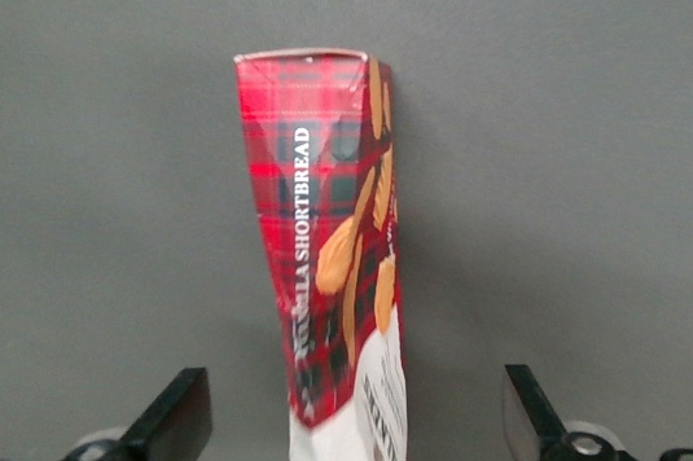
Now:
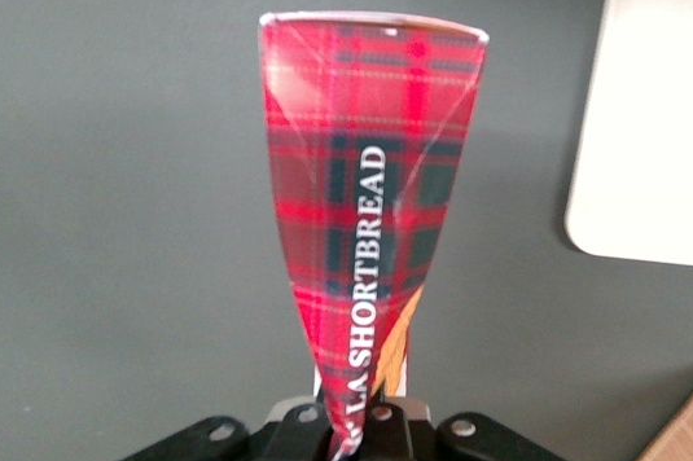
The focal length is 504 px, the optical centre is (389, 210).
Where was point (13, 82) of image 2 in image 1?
out of view
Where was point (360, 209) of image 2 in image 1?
moved
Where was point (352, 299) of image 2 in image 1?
moved
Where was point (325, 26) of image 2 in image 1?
moved
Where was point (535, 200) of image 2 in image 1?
out of view
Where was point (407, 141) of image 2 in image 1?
moved
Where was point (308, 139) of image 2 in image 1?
moved
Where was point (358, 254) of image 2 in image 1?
moved
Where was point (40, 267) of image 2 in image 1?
[27, 122]
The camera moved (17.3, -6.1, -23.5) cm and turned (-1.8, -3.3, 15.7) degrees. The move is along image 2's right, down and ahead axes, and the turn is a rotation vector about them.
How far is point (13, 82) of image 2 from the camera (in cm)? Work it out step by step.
Match in image 1: out of view, so can't triangulate
Depth by eye: about 45.6 cm
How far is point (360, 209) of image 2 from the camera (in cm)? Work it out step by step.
Match in image 1: it moved, so can't triangulate
Depth by eye: about 9.6 cm
